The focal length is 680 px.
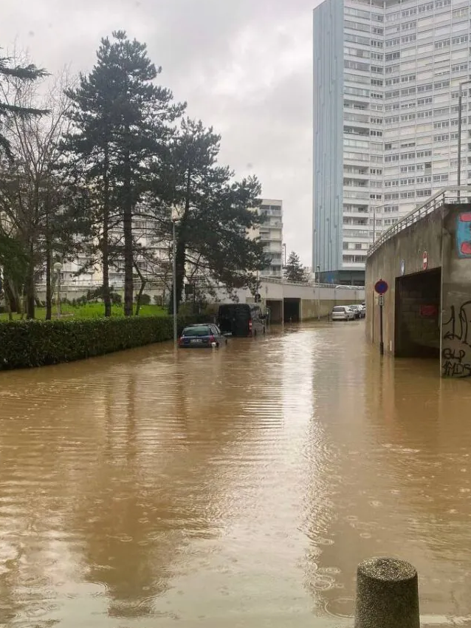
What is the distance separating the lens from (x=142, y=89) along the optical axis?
36955 mm

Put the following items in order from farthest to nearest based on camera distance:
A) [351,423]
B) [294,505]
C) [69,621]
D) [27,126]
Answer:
1. [27,126]
2. [351,423]
3. [294,505]
4. [69,621]

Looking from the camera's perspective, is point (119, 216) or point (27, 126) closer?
point (27, 126)

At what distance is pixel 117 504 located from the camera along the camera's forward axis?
260 inches

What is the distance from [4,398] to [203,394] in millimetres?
4303

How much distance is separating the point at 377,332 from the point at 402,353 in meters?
6.17

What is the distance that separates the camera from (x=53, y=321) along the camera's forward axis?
22.7 m

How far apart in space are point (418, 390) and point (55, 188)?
22.4m

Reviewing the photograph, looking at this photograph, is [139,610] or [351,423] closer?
[139,610]

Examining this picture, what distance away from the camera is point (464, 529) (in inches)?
229

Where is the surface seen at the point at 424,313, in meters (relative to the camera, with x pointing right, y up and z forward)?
(6.88, 0.00, 24.77)

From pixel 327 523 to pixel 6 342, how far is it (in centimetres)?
1588

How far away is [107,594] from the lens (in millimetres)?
4519

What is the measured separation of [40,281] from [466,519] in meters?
38.9

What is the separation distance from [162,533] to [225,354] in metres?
22.7

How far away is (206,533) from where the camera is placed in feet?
18.8

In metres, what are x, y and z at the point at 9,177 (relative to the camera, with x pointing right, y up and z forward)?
(-9.49, 5.69, 28.63)

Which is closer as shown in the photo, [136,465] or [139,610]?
[139,610]

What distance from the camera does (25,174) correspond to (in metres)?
30.8

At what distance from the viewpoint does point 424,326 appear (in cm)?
2475

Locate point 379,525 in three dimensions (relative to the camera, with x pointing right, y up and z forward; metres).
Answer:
(1.27, -1.87, 5.91)

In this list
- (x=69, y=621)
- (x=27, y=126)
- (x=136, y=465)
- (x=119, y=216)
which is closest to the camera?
(x=69, y=621)

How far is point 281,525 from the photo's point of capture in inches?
233
